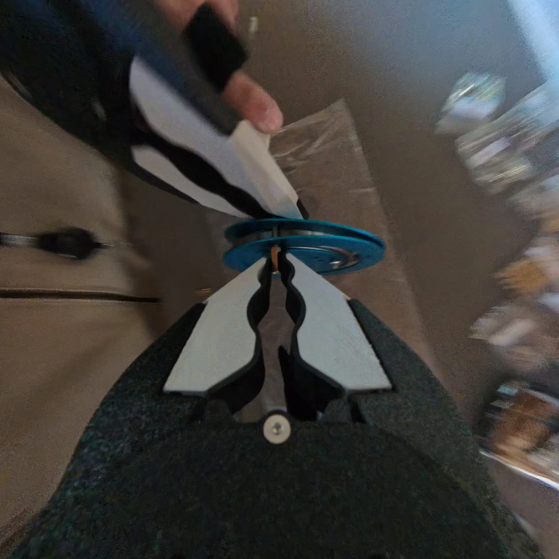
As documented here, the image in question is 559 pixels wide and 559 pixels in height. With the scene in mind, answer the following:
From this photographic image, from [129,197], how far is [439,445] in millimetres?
342

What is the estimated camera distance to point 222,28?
9.5cm

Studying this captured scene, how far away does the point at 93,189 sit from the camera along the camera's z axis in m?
0.259

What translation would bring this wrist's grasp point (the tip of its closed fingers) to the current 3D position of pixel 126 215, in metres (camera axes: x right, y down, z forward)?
(-0.180, -0.060, 0.126)

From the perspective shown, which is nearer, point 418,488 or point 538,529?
point 418,488

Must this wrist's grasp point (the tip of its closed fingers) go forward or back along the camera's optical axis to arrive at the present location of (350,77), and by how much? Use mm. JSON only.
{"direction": "forward", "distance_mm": 91}

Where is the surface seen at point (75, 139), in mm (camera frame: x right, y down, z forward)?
(-223, -153, 256)

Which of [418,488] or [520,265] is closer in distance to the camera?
[418,488]

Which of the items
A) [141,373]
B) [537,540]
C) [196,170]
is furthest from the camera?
[537,540]

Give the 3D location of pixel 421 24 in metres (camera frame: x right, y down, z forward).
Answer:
(0.143, -0.255, 0.235)

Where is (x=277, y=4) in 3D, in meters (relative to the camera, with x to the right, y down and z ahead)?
(-0.002, -0.301, 0.257)

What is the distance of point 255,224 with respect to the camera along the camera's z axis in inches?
5.43

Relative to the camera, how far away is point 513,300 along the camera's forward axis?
21.2cm

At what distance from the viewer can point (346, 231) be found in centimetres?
13.6

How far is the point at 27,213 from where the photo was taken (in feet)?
0.678

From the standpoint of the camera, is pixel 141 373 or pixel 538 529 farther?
pixel 538 529

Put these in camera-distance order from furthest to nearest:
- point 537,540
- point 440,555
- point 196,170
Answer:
point 537,540, point 196,170, point 440,555

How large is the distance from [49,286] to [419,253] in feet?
1.123

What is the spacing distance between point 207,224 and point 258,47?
20.3 cm

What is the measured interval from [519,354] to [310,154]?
0.889 feet

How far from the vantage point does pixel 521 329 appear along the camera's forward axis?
0.682 ft

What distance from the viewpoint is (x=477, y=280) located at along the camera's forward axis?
21.8 centimetres

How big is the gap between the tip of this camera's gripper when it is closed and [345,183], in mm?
139

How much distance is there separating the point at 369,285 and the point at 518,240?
0.136m

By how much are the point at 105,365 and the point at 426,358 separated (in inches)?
12.08

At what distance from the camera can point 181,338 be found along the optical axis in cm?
7.8

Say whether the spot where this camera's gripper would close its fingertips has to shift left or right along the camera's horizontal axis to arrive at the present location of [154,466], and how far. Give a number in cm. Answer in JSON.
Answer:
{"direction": "left", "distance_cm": 2.4}
